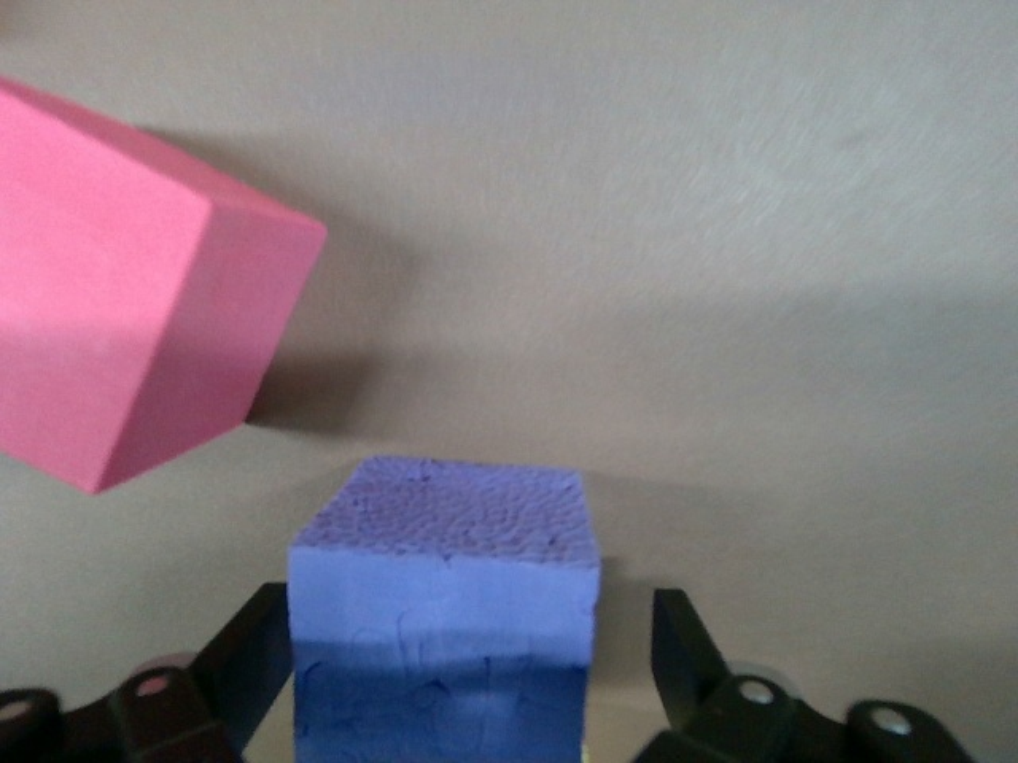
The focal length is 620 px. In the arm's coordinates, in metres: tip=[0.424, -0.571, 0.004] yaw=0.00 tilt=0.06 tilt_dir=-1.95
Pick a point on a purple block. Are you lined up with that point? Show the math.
Purple block: at (446, 587)
Going straight down, the gripper lands at: (475, 621)
Error right in the picture ≈ 0.000 m
Error up in the picture ≈ 0.033 m
Picture right, in the arm's axes = (cos(yaw), sin(yaw)) = (cos(0.00), sin(0.00)) = (1.000, 0.000)
Picture up, in the arm's axes = (-sin(yaw), cos(yaw)) = (0.000, 1.000)
Move = error right × picture right + error up × picture up = 0.000 × (1.000, 0.000) + 0.033 × (0.000, 1.000) = (0.000, 0.033) m
Goal = tip + move = (0.424, -0.571) + (0.000, 0.033) = (0.424, -0.538) m
Distance to move = √(0.000² + 0.033²) = 0.033 m
Lined up (within 0.02 m)? 0.033 ≥ 0.02, so no
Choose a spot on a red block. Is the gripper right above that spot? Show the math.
Red block: at (128, 317)
Going straight down, the gripper lands at: (475, 621)
Error right in the picture ≈ -0.053 m
Error up in the picture ≈ 0.083 m
Picture right, in the arm's axes = (cos(yaw), sin(yaw)) = (cos(0.00), sin(0.00)) = (1.000, 0.000)
Picture up, in the arm's axes = (-sin(yaw), cos(yaw)) = (0.000, 1.000)
Move = error right × picture right + error up × picture up = -0.053 × (1.000, 0.000) + 0.083 × (0.000, 1.000) = (-0.053, 0.083) m
Goal = tip + move = (0.424, -0.571) + (-0.053, 0.083) = (0.371, -0.488) m
Distance to move = √((-0.053)² + 0.083²) = 0.098 m
Lined up (within 0.02 m)? 0.098 ≥ 0.02, so no
